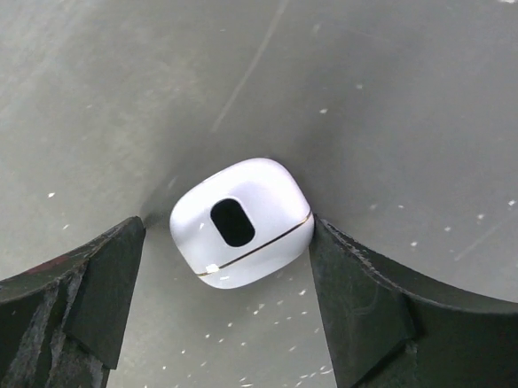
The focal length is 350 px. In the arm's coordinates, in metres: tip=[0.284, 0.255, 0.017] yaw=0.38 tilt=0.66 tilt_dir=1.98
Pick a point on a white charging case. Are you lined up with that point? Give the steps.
White charging case: pixel (243, 223)
Spot straight below the gripper: (225, 225)
Error right in the image ~ 0.008 m
Error up in the image ~ 0.009 m
Image right, in the arm's axes = (cos(yaw), sin(yaw)) = (cos(0.38), sin(0.38)) = (0.929, 0.371)
Image up, in the arm's axes = (-sin(yaw), cos(yaw)) = (-0.371, 0.929)
Move = error right * image right + error up * image up = 0.008 * (0.929, 0.371) + 0.009 * (-0.371, 0.929) = (0.004, 0.011) m
Goal = tip + move = (0.284, 0.255) + (0.004, 0.011) = (0.288, 0.266) m
Distance to move = sqrt(0.004**2 + 0.011**2) = 0.012 m
Lined up (within 0.02 m)? 0.012 < 0.02, so yes
